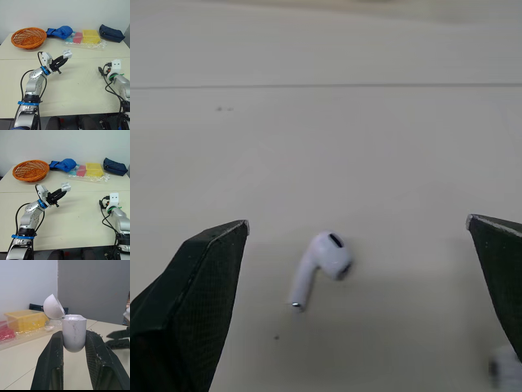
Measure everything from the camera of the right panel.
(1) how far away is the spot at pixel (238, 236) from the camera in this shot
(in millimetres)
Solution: 95 mm
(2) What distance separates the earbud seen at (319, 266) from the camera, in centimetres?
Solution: 11.5 cm
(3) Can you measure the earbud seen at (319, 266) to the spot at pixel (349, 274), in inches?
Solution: 0.4 in
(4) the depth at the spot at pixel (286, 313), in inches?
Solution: 4.2 in
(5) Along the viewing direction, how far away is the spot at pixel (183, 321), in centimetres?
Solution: 6.1 cm
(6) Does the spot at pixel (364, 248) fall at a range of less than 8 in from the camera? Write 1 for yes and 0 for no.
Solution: 1
